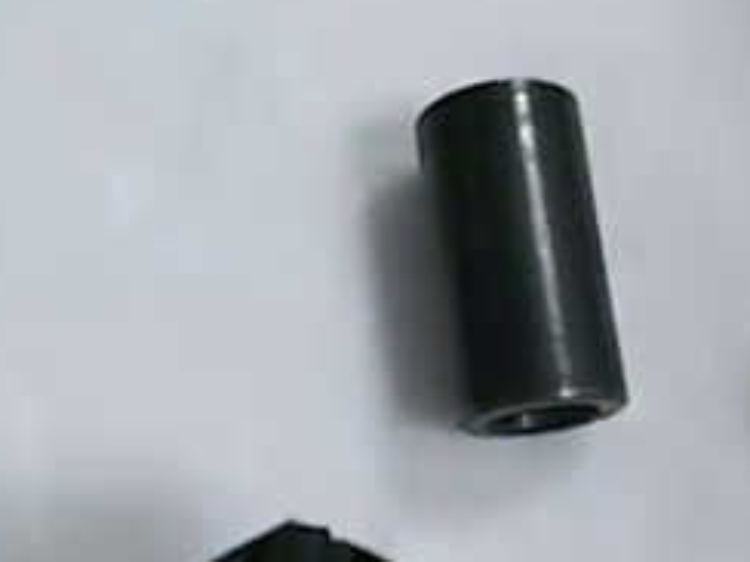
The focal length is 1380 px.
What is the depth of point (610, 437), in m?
0.158
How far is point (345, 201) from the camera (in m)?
0.168
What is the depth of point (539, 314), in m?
0.147
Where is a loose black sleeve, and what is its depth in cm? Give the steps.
Location: (524, 259)
Endpoints: (489, 81), (549, 432)
Size in the image = √((549 - 489)² + (432 - 81)²) = 356 px
Physical size ≈ 4.0 cm
Distance from the camera = focal length · physical size / size in the image = 1380 · 4.0 / 356 = 15.5 cm
